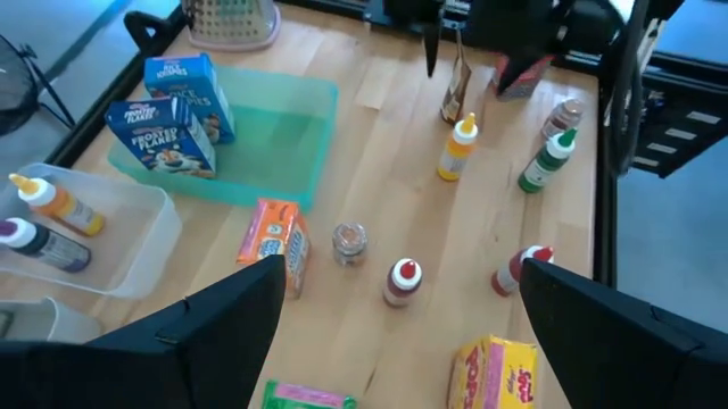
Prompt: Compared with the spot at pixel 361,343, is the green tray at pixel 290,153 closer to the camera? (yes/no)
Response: No

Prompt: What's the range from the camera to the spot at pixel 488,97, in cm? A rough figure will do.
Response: 59 cm

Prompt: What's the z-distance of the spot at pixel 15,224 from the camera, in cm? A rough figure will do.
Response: 36 cm

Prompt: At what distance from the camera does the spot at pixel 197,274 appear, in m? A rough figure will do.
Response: 0.45 m

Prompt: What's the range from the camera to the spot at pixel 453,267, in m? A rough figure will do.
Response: 0.46 m

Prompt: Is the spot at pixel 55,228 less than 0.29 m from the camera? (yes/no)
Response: No

